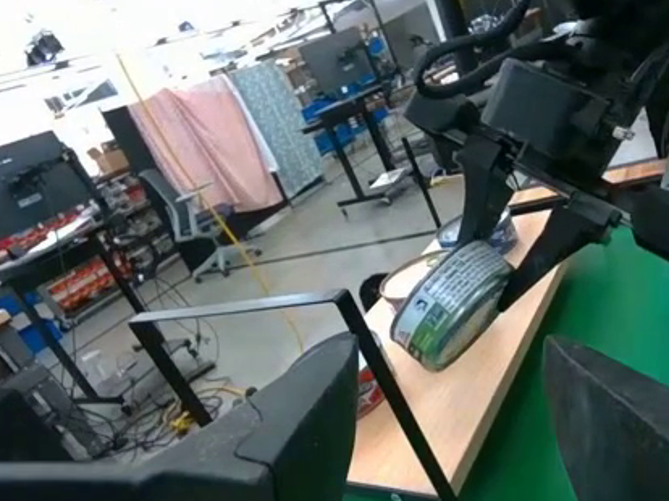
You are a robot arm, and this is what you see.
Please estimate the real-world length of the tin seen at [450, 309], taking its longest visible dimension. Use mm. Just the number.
77
